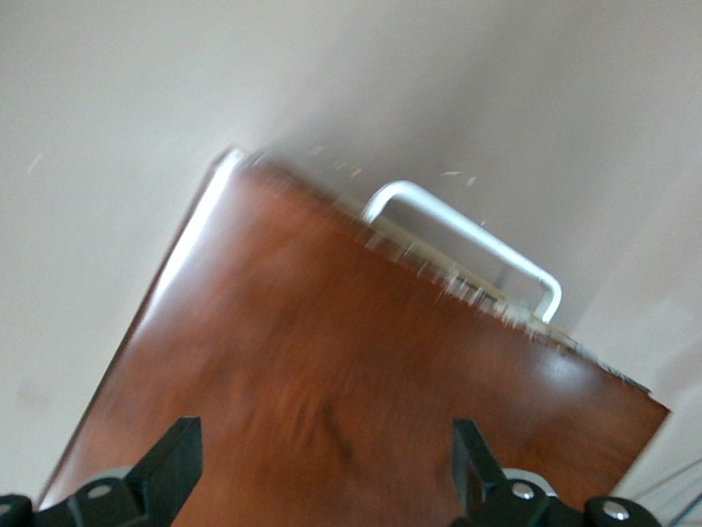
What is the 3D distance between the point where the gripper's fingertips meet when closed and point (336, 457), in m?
0.11

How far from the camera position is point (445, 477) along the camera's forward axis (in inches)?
10.83

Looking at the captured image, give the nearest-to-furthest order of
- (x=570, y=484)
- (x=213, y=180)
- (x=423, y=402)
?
(x=213, y=180) → (x=423, y=402) → (x=570, y=484)

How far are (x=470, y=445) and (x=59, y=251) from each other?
0.42 m

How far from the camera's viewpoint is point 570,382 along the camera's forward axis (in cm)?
27.5

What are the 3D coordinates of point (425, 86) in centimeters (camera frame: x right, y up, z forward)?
(7.0, 18.0, 41.9)

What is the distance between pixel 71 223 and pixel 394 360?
1.108ft

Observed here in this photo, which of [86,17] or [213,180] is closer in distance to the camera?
[213,180]

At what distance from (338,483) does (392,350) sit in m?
0.09

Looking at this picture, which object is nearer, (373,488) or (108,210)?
(373,488)

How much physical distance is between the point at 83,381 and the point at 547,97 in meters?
0.56

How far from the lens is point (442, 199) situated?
44.8cm

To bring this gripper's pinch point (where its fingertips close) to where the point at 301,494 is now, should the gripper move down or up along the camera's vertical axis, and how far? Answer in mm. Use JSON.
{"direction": "down", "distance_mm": 77}

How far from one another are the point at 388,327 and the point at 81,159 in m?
0.33

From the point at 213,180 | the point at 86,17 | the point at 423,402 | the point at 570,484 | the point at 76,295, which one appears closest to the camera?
the point at 213,180

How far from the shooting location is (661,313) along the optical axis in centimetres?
52.9

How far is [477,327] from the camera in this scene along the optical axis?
0.25 m

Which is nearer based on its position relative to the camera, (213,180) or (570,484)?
(213,180)

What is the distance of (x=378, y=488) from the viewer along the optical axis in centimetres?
26.8

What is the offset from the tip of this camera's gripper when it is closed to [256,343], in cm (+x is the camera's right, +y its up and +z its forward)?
(-4.3, 2.1, 6.8)

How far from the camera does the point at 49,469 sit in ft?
1.47

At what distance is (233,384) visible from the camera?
0.774ft

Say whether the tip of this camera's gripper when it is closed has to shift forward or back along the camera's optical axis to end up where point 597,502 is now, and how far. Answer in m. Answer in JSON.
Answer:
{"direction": "back", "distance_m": 0.066}

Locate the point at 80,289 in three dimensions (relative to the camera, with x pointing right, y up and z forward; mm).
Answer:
(-267, -20, 411)

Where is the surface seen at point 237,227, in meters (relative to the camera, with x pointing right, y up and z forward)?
(-0.060, 0.021, 0.217)

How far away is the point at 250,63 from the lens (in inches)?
15.34

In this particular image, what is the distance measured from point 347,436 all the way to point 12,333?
364 millimetres
